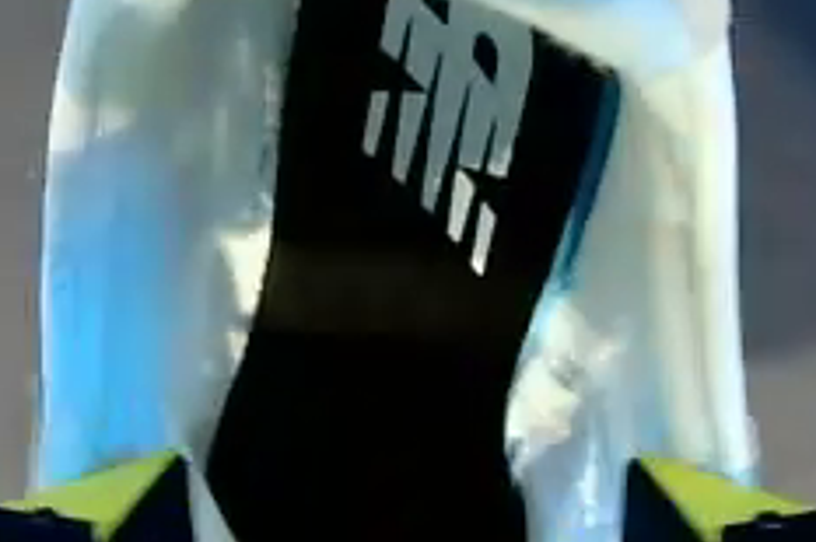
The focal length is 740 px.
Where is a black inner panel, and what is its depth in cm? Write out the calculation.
Position in the image: (400, 267)
Edges: (258, 302), (519, 353)
Span in the image = sqrt((519 - 258)^2 + (353 - 302)^2) = 266 px
Real span ≈ 5.2 cm
Depth = focal length * real span / span in the image = 740 * 5.2 / 266 = 14.5 cm
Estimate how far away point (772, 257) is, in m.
0.180
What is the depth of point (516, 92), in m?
0.119
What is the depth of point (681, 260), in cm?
9.3
